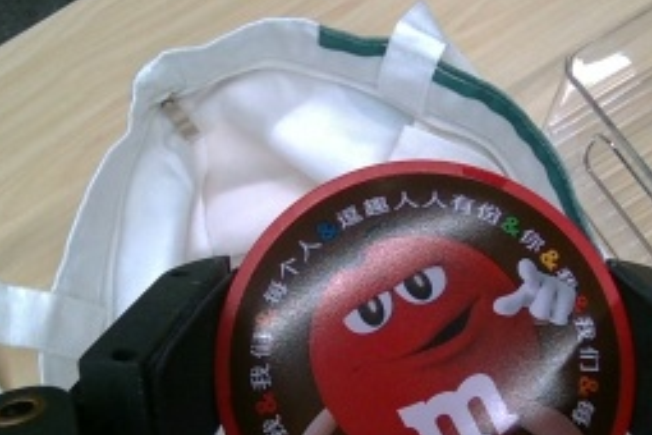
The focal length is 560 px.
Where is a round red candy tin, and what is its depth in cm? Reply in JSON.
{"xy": [423, 382], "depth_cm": 8.4}
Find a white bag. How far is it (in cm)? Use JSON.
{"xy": [285, 106], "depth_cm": 27.9}
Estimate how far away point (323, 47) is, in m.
0.247
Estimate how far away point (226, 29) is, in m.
0.353
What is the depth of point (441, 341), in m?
0.085
